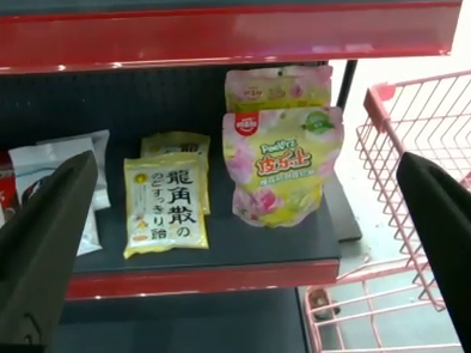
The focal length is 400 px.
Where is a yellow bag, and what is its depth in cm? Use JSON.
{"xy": [164, 210], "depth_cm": 64.2}
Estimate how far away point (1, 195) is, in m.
0.64
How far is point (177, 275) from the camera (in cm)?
60.8
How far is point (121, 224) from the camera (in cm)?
65.0
